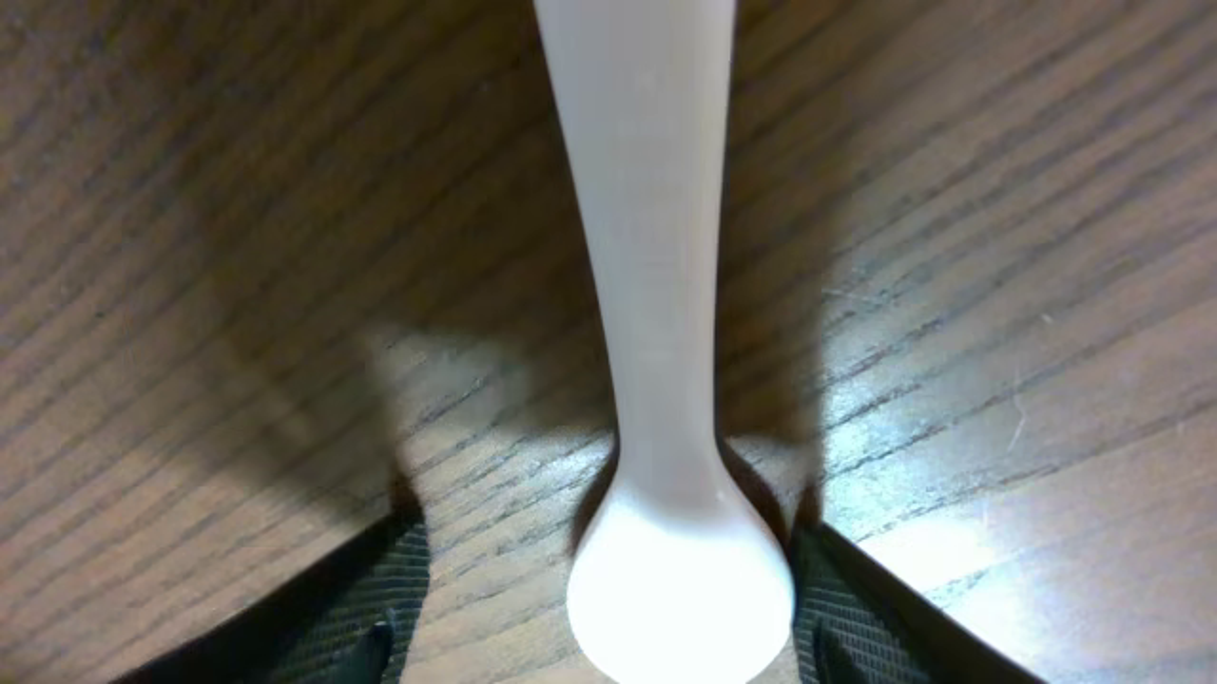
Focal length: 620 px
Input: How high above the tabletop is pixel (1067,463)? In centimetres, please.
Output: 0.0
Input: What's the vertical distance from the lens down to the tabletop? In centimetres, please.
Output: 6.8
